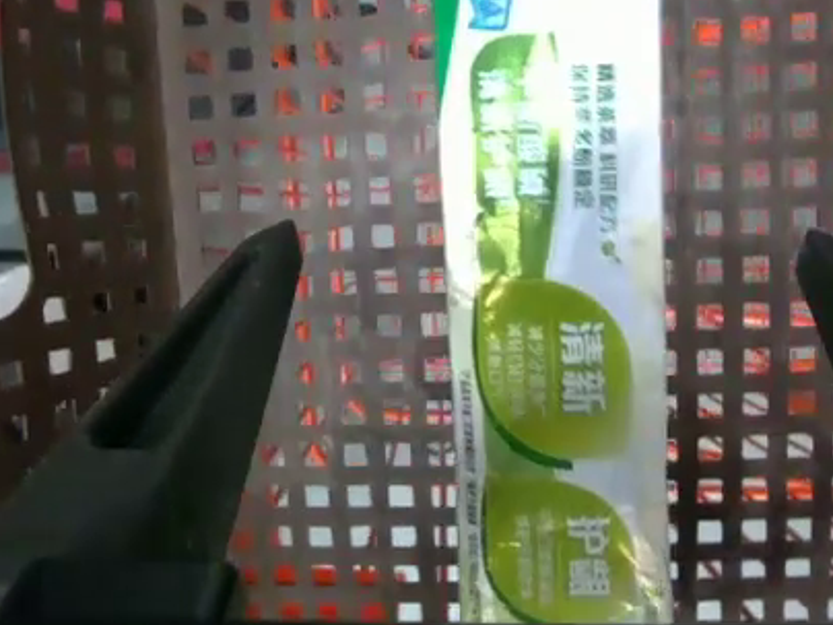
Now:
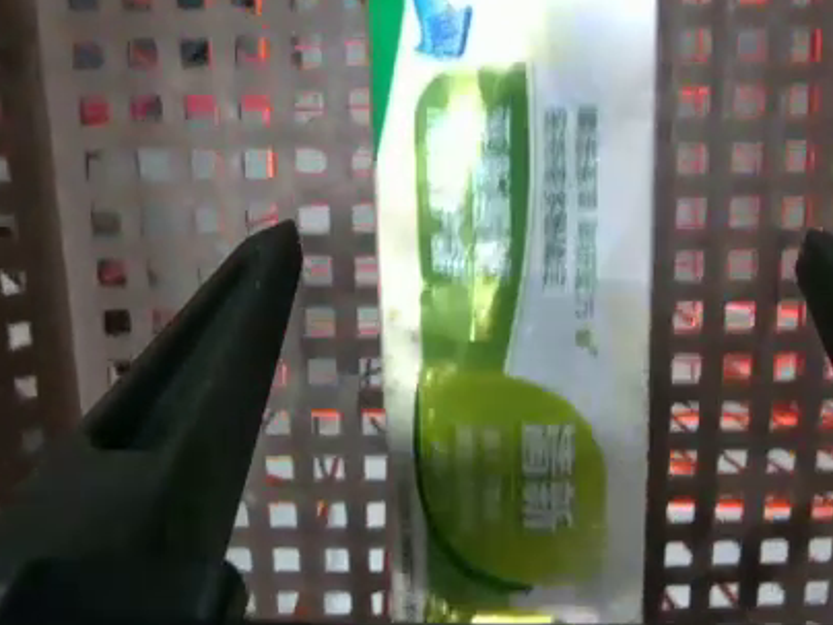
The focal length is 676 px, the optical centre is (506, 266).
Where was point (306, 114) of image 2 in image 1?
[375, 104]
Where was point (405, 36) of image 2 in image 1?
[461, 15]
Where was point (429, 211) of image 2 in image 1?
[483, 152]
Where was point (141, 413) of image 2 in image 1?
on the gripper
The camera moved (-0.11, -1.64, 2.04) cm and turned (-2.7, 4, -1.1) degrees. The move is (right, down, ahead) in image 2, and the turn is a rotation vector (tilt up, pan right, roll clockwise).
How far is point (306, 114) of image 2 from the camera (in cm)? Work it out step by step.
Same point in image 1: (375, 104)
Lens distortion: small
Without the rotation = (375, 104) rotated by (2.7, -4, 1.1) degrees = (327, 64)
Shift in y = 64 - 114 = -50 px
Pixels from centre = 64 - 266 = -202 px
Depth = (focal length * move down - pixels from centre * move ahead) / shift = (676 * (-1.64) - (-202) * 2.04) / (-50) = (-1108.64 - (-412.08)) / (-50) = -696.56 / (-50) = 13.9 cm
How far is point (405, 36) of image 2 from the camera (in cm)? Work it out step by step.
Same point in image 1: (461, 15)
Lens distortion: small
Without the rotation = (461, 15) rotated by (2.7, -4, 1.1) degrees = (417, -25)
Shift in y = -25 - 36 = -61 px
Pixels from centre = -25 - 266 = -291 px
Depth = (focal length * move down - pixels from centre * move ahead) / shift = (676 * (-1.64) - (-291) * 2.04) / (-61) = (-1108.64 - (-593.64)) / (-61) = -515 / (-61) = 8.4 cm
